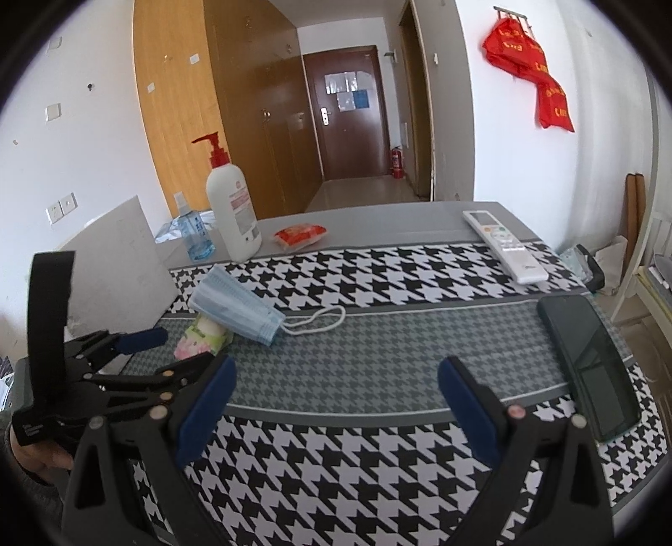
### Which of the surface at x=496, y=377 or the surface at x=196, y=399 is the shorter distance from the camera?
The surface at x=196, y=399

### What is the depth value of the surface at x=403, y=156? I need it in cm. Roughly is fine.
About 313 cm

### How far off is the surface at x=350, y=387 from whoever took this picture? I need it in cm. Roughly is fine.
About 19 cm

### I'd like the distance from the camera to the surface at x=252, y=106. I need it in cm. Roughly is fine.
About 140 cm

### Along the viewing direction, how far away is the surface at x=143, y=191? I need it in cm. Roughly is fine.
About 118 cm

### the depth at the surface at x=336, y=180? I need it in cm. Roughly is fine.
About 365 cm

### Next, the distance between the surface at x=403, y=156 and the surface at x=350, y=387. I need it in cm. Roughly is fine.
About 359 cm

